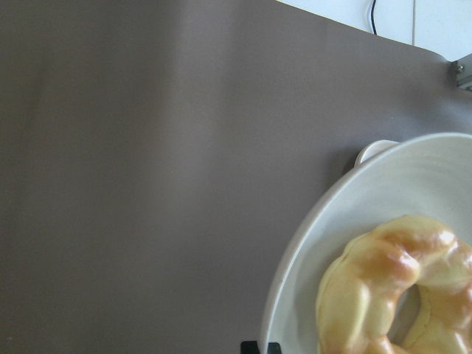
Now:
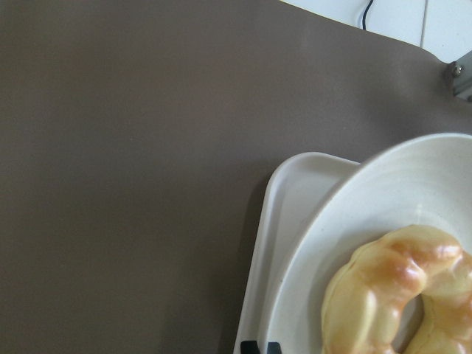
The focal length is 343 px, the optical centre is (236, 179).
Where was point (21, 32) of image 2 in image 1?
[187, 70]
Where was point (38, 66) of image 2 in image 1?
[205, 95]
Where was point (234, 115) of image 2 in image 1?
[327, 113]
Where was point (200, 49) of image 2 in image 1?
[300, 68]
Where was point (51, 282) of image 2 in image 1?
[247, 237]
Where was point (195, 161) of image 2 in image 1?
[310, 148]
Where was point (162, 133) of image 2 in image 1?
[288, 132]
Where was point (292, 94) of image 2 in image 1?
[358, 94]
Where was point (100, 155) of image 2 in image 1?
[256, 152]
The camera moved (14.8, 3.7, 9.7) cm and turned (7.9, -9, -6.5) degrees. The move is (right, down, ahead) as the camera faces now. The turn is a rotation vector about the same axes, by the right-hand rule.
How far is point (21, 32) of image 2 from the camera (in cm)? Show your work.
In image 1: (187, 70)
Lens distortion: small
With the camera's turn undone = (187, 70) rotated by (-7.9, 9, 6.5) degrees = (251, 119)
Shift in x = 251 - 21 = 230 px
Pixels from centre = 251 - 236 = 15 px
Depth = (focal length * move right - pixels from centre * move ahead) / shift = (343 * 14.8 - 15 * 9.7) / 230 = (5076.4 - 145.5) / 230 = 4930.9 / 230 = 21.4 cm
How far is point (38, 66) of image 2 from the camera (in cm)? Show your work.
In image 1: (205, 95)
Lens distortion: small
With the camera's turn undone = (205, 95) rotated by (-7.9, 9, 6.5) degrees = (266, 144)
Shift in x = 266 - 38 = 228 px
Pixels from centre = 266 - 236 = 30 px
Depth = (focal length * move right - pixels from centre * move ahead) / shift = (343 * 14.8 - 30 * 9.7) / 228 = (5076.4 - 291) / 228 = 4785.4 / 228 = 21.0 cm
